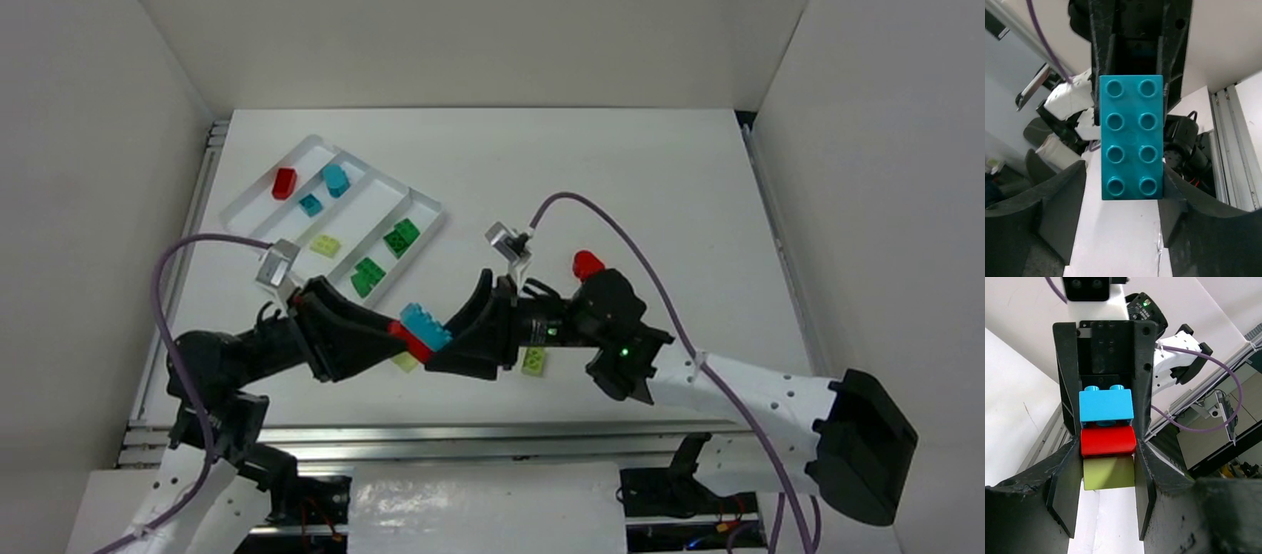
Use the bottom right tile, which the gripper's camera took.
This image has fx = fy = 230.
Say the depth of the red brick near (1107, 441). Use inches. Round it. 5 in
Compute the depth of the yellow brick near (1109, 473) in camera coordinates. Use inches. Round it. 5 in
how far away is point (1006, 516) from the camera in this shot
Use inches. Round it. 2 in
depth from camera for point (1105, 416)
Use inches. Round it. 5 in
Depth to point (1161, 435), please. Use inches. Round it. 158 in
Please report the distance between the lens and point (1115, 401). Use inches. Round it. 5 in
